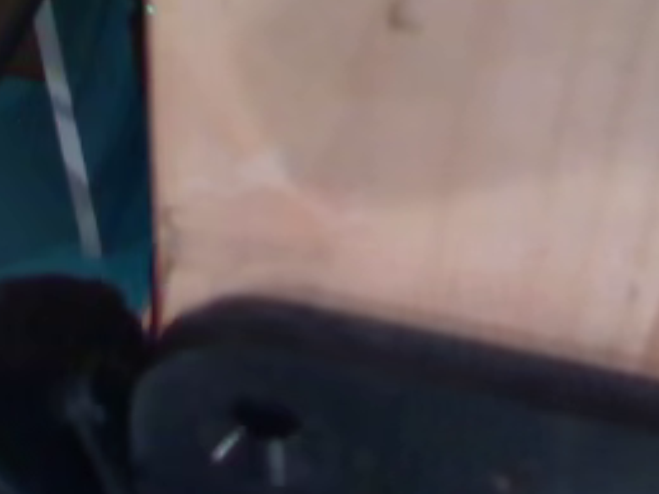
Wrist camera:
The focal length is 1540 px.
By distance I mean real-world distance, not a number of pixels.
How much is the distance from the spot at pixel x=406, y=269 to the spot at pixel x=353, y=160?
0.012 m.
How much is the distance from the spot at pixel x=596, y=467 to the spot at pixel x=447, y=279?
0.022 m.
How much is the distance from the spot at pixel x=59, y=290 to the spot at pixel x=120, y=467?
0.019 m.
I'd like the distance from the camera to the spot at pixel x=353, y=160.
0.125 m.
